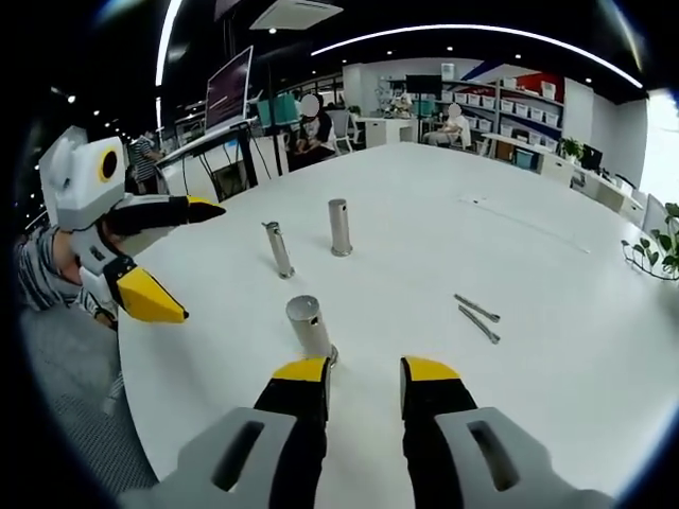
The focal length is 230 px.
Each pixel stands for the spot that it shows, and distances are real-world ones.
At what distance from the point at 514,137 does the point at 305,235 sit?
199.86 inches

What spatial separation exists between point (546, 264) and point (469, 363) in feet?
0.685

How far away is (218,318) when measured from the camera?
0.631 feet

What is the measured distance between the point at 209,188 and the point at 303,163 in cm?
97.7

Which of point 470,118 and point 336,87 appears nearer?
point 470,118

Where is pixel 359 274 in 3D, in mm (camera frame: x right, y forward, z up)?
(5, 238, -16)

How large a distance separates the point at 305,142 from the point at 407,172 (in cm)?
195.2

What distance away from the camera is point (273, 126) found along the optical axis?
1475 mm

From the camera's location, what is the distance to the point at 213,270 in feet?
0.833

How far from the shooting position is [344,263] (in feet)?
0.832

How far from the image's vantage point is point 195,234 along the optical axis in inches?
13.40

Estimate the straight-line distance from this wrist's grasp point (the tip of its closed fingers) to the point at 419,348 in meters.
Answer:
0.061

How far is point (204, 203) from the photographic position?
0.622ft

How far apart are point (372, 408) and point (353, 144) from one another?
11.920 ft

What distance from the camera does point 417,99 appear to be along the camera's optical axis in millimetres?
3168

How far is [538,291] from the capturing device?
0.193 metres

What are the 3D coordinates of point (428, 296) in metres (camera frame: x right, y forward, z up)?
(0.071, 0.207, -0.036)

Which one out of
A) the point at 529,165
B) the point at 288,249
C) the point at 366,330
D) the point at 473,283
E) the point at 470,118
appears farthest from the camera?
the point at 470,118

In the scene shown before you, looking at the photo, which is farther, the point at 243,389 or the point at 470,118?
the point at 470,118

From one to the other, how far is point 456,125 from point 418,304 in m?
4.244

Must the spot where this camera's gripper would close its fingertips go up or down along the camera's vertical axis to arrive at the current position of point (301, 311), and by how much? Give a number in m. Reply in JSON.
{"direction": "up", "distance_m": 0.033}

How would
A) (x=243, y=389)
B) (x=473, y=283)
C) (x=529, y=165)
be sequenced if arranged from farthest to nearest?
(x=529, y=165) → (x=473, y=283) → (x=243, y=389)

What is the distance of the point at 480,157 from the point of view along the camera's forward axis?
767 millimetres

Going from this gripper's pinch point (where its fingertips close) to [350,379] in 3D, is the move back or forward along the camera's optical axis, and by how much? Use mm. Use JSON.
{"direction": "forward", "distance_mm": 21}

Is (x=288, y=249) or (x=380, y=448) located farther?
(x=288, y=249)

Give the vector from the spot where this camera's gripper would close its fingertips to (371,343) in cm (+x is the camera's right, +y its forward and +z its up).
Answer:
(1.0, 4.5, -0.5)

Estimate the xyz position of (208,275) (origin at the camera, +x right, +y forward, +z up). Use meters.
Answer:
(-0.189, 0.248, -0.021)
